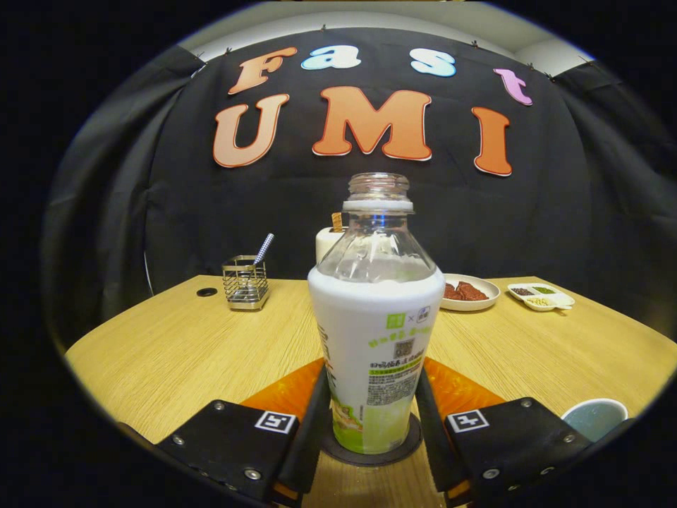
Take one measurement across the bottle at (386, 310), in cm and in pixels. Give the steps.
True size ≈ 5.0 cm
Opposite edges: (317, 322), (440, 301)
Size in pixels = sqrt((440 - 317)^2 + (322 - 301)^2) = 125 px
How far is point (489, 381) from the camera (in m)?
0.204
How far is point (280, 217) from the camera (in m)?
0.606
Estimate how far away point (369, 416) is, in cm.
10.2
